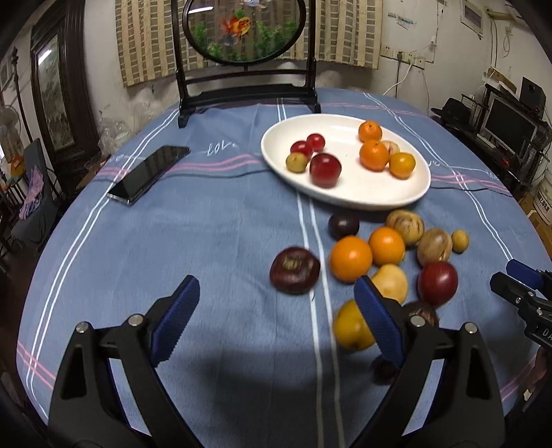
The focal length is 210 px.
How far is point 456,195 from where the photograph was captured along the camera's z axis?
0.820 ft

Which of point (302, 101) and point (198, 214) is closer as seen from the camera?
point (198, 214)

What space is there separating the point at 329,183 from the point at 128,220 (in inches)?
10.49

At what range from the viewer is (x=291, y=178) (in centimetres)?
22.4

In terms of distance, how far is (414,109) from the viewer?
1.744 ft

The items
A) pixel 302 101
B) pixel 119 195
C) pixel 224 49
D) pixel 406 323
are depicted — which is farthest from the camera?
pixel 302 101

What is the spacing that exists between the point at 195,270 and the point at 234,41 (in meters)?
0.518

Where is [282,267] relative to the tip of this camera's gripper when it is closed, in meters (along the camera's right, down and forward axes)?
(0.005, 0.005, 0.039)

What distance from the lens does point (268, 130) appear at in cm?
31.0

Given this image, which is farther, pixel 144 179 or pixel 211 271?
pixel 144 179

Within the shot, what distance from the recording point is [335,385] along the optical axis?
11.3 centimetres

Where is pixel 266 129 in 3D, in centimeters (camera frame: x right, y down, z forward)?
(-1.8, -17.6, 39.0)

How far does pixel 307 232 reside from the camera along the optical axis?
0.703ft

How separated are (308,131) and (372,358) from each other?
34.9 cm

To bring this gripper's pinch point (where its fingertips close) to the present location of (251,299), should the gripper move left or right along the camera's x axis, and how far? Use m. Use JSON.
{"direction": "left", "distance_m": 0.020}

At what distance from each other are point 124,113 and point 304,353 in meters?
1.575

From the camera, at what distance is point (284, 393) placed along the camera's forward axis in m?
0.111

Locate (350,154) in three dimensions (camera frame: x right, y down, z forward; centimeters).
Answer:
(11.9, -10.3, 31.5)

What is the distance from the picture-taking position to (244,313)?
15.6 centimetres

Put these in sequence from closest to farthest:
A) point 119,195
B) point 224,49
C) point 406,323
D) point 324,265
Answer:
point 406,323, point 324,265, point 119,195, point 224,49

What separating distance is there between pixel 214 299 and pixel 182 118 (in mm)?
450

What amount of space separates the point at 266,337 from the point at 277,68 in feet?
3.948

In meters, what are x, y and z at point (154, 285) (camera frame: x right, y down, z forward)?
(-0.115, 0.063, 0.170)

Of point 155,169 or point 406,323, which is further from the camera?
point 155,169

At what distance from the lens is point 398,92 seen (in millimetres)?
982

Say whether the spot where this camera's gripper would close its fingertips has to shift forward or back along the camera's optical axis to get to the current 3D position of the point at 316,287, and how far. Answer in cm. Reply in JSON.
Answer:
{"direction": "forward", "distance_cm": 4.3}

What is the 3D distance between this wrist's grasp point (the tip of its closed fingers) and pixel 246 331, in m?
0.058
